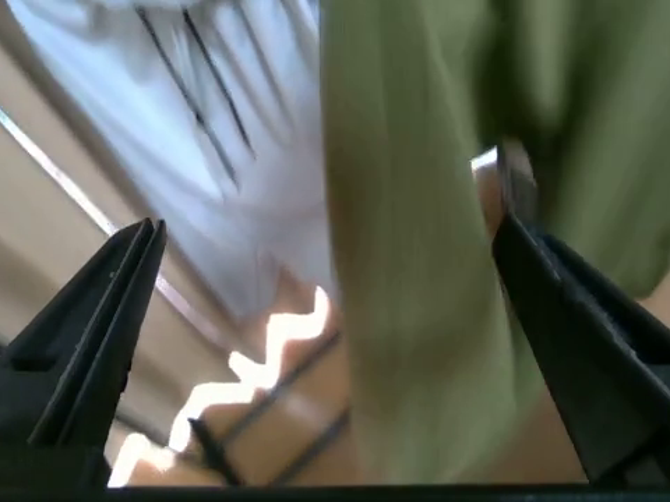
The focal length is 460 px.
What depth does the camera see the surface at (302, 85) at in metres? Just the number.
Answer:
0.403
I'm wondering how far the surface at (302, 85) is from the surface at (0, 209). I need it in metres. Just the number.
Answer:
0.404
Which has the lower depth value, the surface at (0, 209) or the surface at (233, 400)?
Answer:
surface at (0, 209)
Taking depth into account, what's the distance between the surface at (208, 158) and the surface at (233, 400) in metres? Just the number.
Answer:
0.719
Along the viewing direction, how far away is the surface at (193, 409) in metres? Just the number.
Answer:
1.025
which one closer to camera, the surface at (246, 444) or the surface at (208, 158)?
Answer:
surface at (208, 158)
